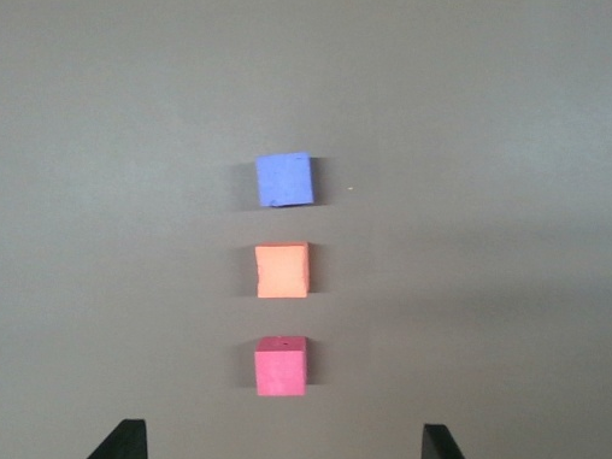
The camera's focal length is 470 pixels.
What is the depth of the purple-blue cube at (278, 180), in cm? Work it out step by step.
Physical size ≈ 6.2 cm
Endpoints: (258, 182), (310, 178)
Size in pixels = √((310 - 258)² + (182 - 178)²) = 52 px
Distance from the camera = focal length × physical size / size in pixels = 470 × 6.2 / 52 = 56.0 cm
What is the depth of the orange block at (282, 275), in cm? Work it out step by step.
Physical size ≈ 6.7 cm
Endpoints: (282, 242), (282, 296)
Size in pixels = 296 - 242 = 54 px
Distance from the camera = focal length × physical size / size in pixels = 470 × 6.7 / 54 = 58.3 cm
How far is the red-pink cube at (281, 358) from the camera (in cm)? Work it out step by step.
Physical size ≈ 7.7 cm
Endpoints: (281, 336), (281, 395)
Size in pixels = 395 - 336 = 59 px
Distance from the camera = focal length × physical size / size in pixels = 470 × 7.7 / 59 = 61.3 cm
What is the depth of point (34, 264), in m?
0.63
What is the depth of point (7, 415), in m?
0.67
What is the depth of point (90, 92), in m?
0.59
